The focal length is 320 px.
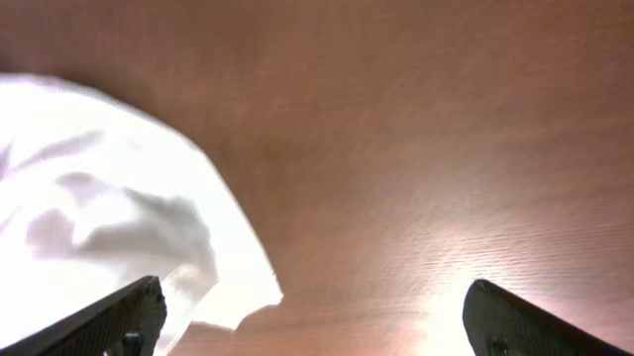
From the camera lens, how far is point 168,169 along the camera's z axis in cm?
23.1

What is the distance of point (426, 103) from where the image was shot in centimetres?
21.1

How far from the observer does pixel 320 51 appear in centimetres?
20.8

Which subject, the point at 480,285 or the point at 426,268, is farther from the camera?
the point at 426,268

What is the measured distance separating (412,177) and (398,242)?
49mm

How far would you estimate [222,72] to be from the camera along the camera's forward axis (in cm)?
21.4

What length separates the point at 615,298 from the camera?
0.768ft

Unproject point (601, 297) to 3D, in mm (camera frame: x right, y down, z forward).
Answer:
(212, 89, 234)

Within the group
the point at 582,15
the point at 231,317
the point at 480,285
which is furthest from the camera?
the point at 231,317

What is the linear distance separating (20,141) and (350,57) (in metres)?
0.24

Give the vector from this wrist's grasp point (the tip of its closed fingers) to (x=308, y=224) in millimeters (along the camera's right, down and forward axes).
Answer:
(-4, 0, 139)

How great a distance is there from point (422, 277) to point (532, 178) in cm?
10.3

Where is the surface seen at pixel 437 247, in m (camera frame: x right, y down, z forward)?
(0.089, 0.052, 0.233)

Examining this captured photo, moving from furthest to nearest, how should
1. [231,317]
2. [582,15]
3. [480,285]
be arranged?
[231,317]
[582,15]
[480,285]

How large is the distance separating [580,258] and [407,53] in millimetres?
192

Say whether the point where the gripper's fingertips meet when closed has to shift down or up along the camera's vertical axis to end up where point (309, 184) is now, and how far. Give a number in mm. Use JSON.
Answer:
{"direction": "up", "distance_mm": 29}

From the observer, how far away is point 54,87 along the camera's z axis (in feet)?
0.73

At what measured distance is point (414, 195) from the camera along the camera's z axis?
225 mm

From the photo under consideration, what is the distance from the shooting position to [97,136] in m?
0.23

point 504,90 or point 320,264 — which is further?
point 320,264

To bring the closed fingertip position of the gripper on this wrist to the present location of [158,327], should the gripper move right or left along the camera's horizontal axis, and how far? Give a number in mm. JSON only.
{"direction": "left", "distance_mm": 45}

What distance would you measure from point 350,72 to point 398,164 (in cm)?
7.0

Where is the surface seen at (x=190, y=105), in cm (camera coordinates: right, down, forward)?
(-8.5, -4.9, 22.0)

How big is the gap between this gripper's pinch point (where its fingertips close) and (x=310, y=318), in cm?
17.4

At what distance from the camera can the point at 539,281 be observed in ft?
0.77

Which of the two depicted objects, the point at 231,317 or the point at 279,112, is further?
the point at 231,317

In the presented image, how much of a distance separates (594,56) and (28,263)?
0.43 meters
